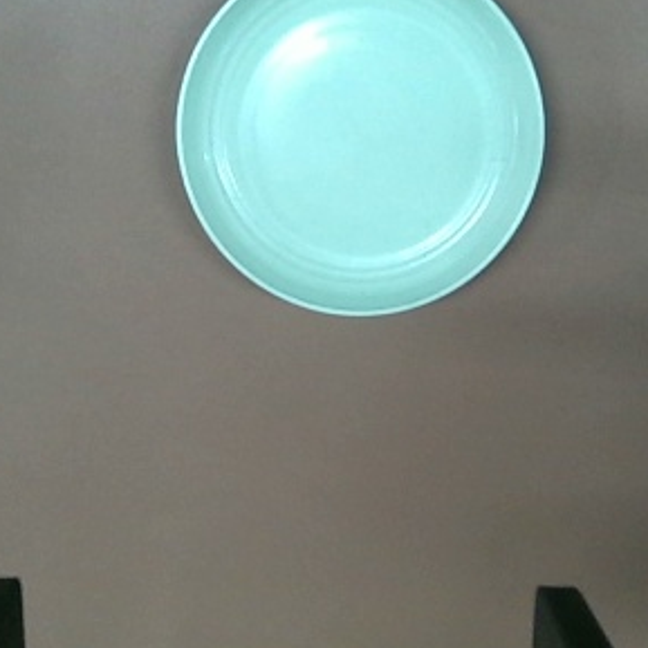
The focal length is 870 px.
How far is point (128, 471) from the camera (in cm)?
57.1
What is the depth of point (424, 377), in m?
0.54
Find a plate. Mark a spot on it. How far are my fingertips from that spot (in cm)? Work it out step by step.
Where the fingertips would meet: at (279, 634), depth ≈ 16.4 cm
Plate: at (364, 122), depth ≈ 49.1 cm
Forward = object depth - fingertip depth = 49.1 - 16.4 = 32.7 cm
Right of the fingertips ≈ 2.7 cm
Down from the fingertips ≈ -16.6 cm
Distance = √(forward² + right² + down²) = √(32.7² + 2.7² + (-16.6)²) = 36.8 cm
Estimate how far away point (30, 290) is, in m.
0.54
